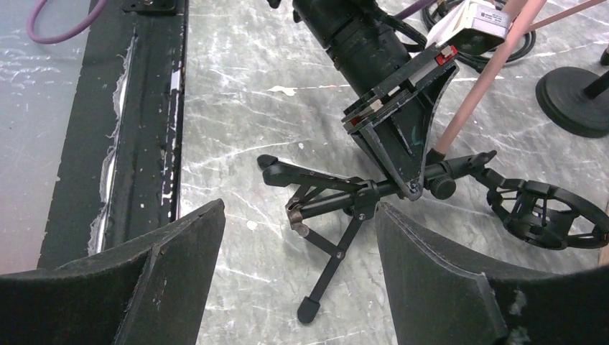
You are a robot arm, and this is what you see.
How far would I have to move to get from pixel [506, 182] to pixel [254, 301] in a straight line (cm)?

25.9 centimetres

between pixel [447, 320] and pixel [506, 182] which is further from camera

Pixel [506, 182]

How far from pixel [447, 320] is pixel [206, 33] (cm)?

45.5 centimetres

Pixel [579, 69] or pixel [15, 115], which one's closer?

Pixel [15, 115]

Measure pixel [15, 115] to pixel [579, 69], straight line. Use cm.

71.8 centimetres

